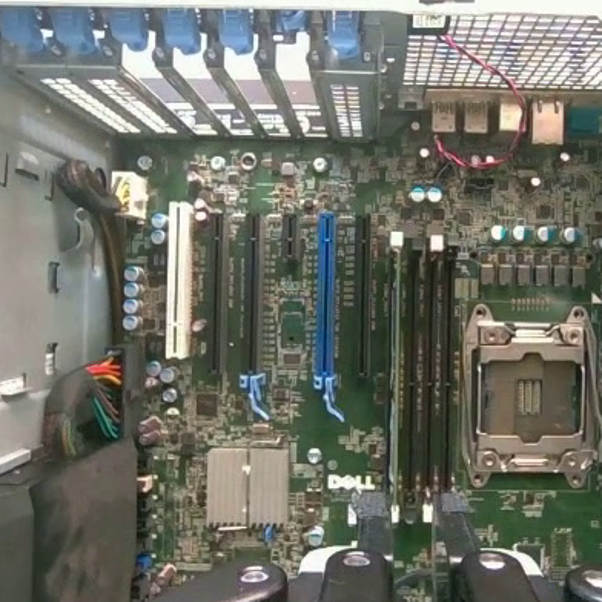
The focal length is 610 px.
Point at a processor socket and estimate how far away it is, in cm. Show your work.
Position in the image: (530, 392)
Edge pixels: (529, 471), (532, 322)
Size in pixels = sqrt((532 - 529)**2 + (471 - 322)**2) = 149 px
Physical size ~ 8.4 cm
Distance = focal length * physical size / size in pixels = 610 * 8.4 / 149 = 34.4 cm
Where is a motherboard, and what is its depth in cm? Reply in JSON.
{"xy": [384, 318], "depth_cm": 34.7}
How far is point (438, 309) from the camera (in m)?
0.345
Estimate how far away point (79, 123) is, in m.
0.304
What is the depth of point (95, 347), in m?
0.327
